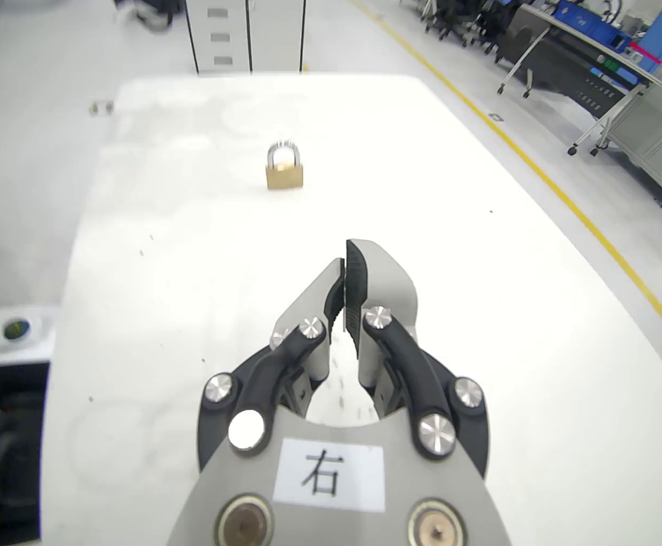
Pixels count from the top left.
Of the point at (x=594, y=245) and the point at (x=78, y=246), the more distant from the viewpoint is the point at (x=594, y=245).
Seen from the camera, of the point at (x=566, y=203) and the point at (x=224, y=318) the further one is the point at (x=566, y=203).
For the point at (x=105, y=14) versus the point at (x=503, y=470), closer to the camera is the point at (x=503, y=470).
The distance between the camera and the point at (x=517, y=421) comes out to 21 cm.
